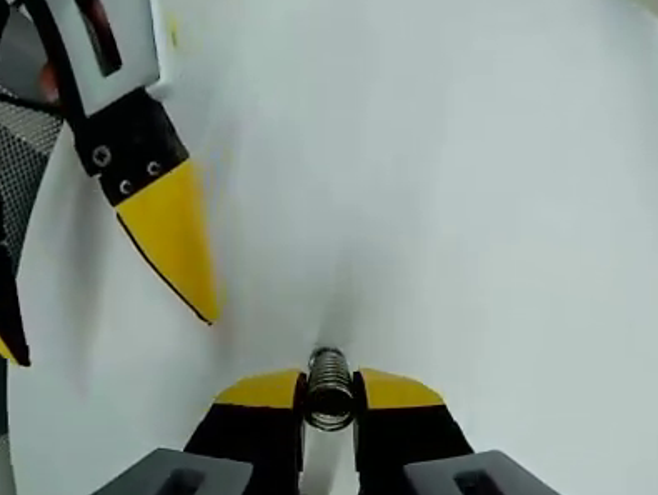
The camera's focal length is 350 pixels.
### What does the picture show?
A gripper with yellow-tipped fingers holds a small metal spring over a white surface, with another yellow-tipped gripper at the left.

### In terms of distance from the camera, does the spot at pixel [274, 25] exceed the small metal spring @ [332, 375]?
Yep

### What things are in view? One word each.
Spring, grippers, table

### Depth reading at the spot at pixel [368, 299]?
About 6.2 inches

